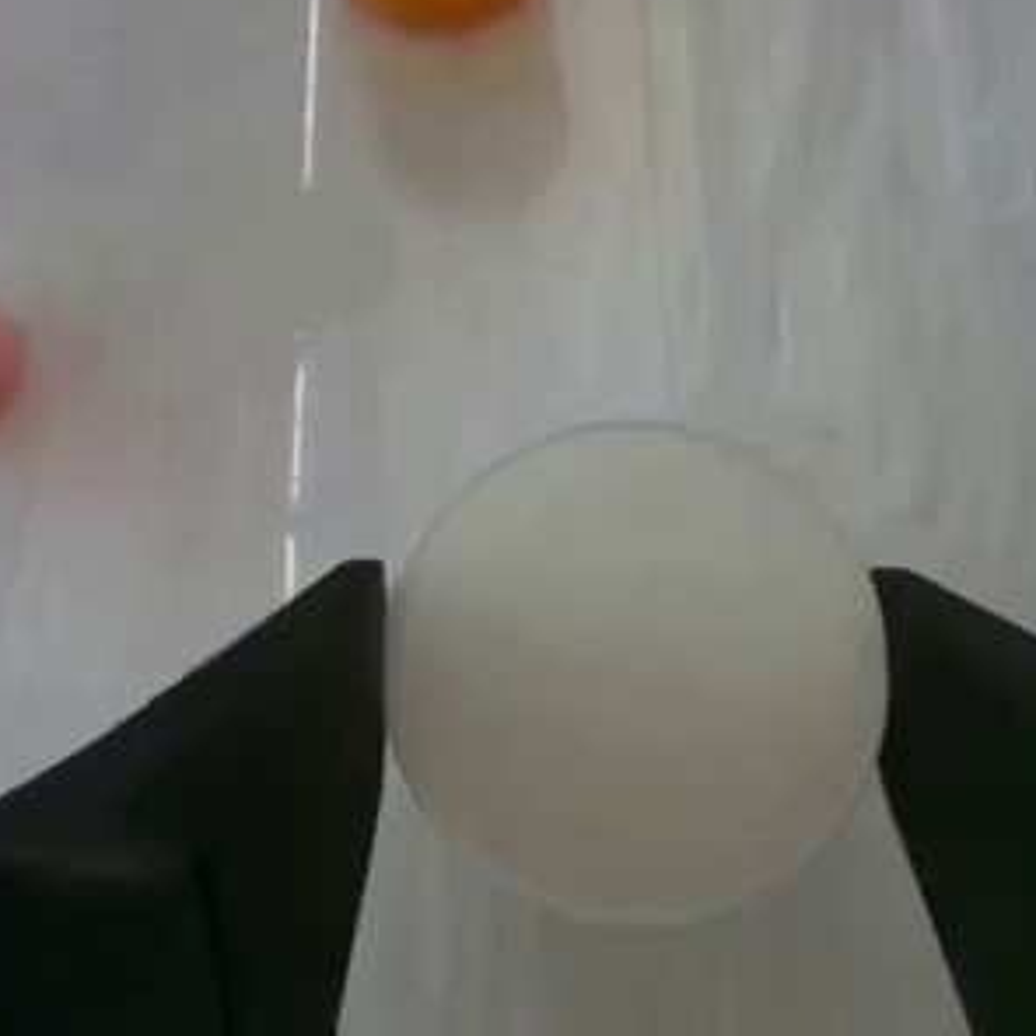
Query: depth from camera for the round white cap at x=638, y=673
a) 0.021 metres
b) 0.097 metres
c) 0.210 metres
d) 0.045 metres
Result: b
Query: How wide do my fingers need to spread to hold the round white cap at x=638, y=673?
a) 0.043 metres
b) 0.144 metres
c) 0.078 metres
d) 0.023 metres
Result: a
